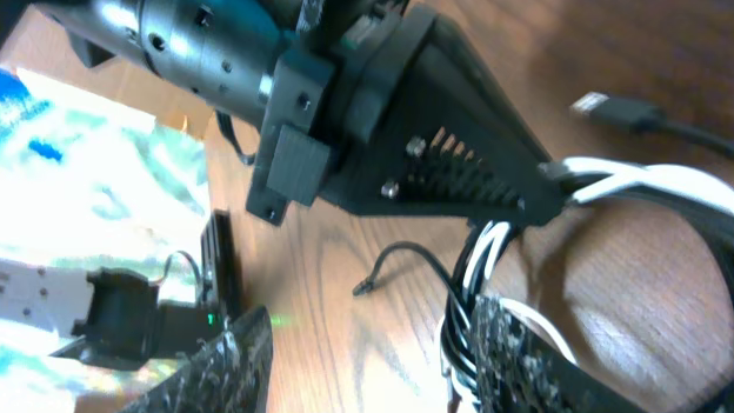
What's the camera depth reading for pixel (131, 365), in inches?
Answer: 14.5 inches
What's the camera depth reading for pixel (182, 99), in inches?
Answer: 32.7 inches
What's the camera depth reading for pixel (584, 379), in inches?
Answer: 2.4 inches
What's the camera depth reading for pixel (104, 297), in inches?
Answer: 14.7 inches
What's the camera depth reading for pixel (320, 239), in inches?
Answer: 14.3 inches
